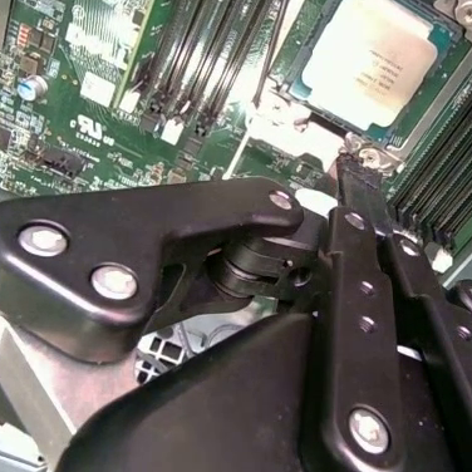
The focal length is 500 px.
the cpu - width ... 1.7 inches
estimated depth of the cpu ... 7.6 inches
